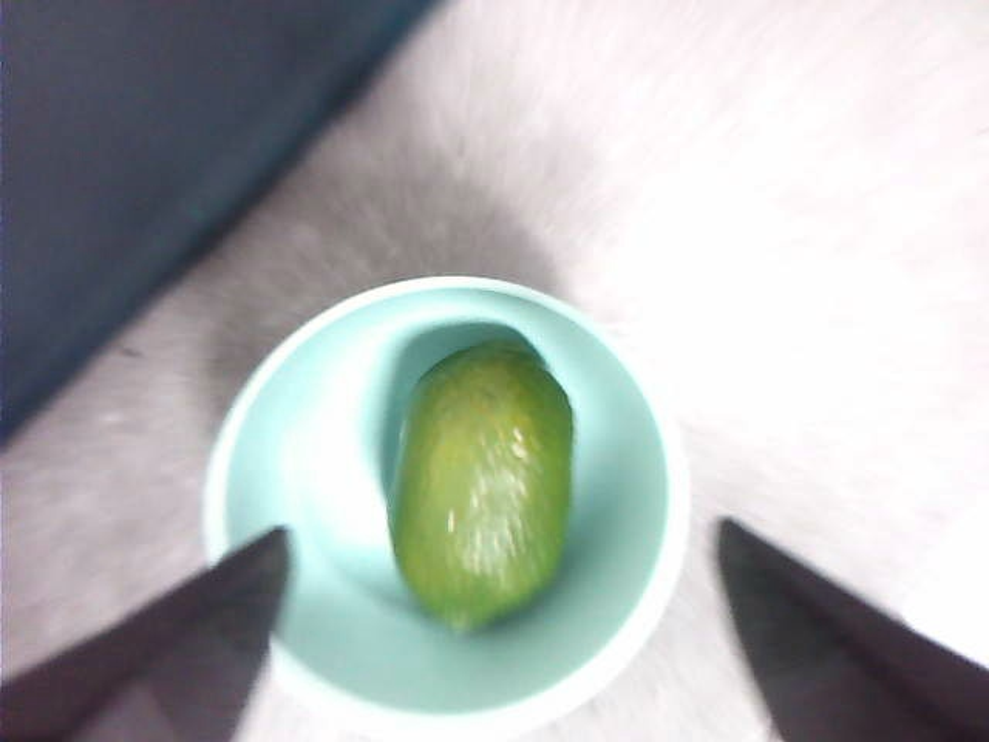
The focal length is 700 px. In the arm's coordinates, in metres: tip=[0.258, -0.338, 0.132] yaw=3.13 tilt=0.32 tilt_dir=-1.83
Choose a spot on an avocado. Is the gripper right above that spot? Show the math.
Avocado: pixel (486, 447)
Spot straight below the gripper: (490, 471)
Gap right in the image ≈ -0.001 m
Gap up in the image ≈ 0.007 m
Image right, in the arm's axes = (cos(yaw), sin(yaw)) = (cos(3.13), sin(3.13)) = (-1.000, 0.012)
Image up, in the arm's axes = (-sin(yaw), cos(yaw)) = (-0.012, -1.000)
Move = gap right × image right + gap up × image up = -0.001 × (-1.000, 0.012) + 0.007 × (-0.012, -1.000) = (0.001, -0.007) m
New position = tip + move = (0.258, -0.338) + (0.001, -0.007) = (0.259, -0.345) m
Distance to move = √(0.001² + (-0.007)²) = 0.007 m
Lined up (within 0.02 m)? 0.007 < 0.02, so yes
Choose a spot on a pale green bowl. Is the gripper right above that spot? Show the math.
Pale green bowl: pixel (303, 455)
Spot straight below the gripper: (490, 471)
Gap right in the image ≈ -0.059 m
Gap up in the image ≈ -0.002 m
Image right, in the arm's axes = (cos(yaw), sin(yaw)) = (cos(3.13), sin(3.13)) = (-1.000, 0.012)
Image up, in the arm's axes = (-sin(yaw), cos(yaw)) = (-0.012, -1.000)
Move = gap right × image right + gap up × image up = -0.059 × (-1.000, 0.012) + (-0.002) × (-0.012, -1.000) = (0.059, 0.001) m
New position = tip + move = (0.258, -0.338) + (0.059, 0.001) = (0.317, -0.337) m
Distance to move = √(0.059² + 0.001²) = 0.059 m
Lined up (within 0.02 m)? 0.059 ≥ 0.02, so no
